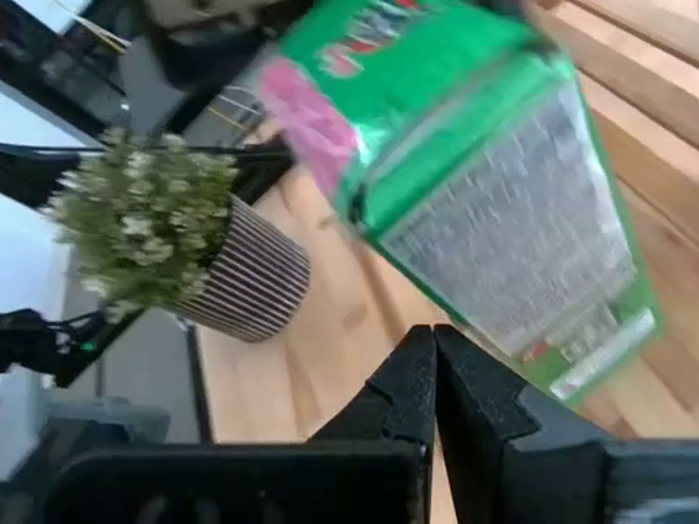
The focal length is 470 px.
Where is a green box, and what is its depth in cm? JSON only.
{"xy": [420, 92], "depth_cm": 8.0}
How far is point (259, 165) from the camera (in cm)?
66.5
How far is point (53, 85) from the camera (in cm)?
313.6
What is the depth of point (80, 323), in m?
0.755
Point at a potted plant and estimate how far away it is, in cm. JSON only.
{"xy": [181, 249], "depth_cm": 40.9}
